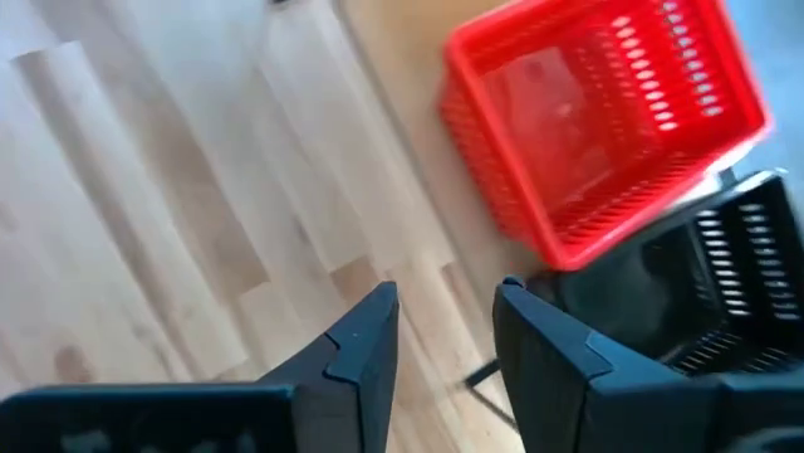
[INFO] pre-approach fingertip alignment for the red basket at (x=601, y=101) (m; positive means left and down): [-0.187, -0.031]
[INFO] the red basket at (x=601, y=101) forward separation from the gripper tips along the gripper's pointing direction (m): 0.341
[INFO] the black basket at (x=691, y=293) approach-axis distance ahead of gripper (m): 0.281
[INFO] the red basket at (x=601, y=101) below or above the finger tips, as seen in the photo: above
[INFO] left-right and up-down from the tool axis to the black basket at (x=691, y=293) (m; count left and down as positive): [-0.289, 0.160]
